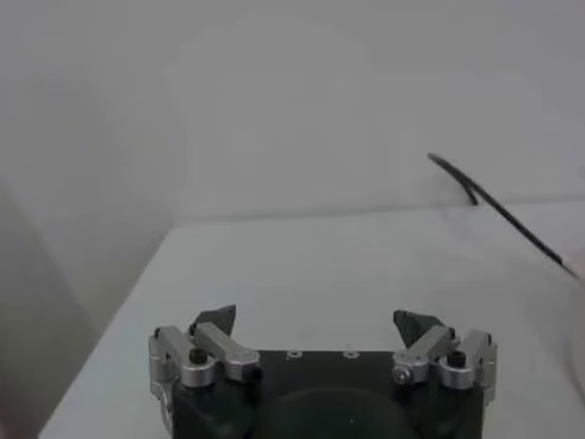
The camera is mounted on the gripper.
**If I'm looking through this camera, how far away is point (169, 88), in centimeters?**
48.8

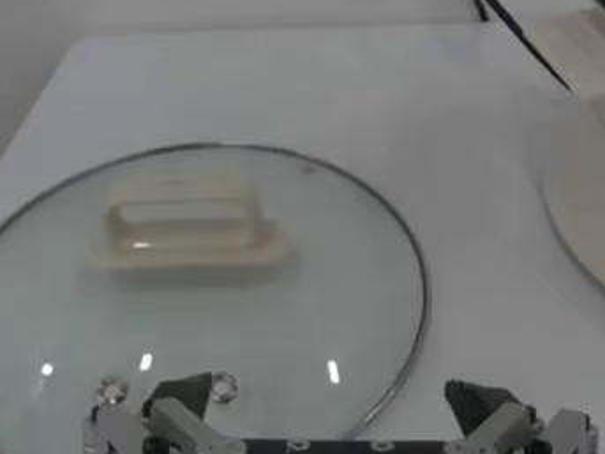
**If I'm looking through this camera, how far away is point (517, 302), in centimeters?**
32.7

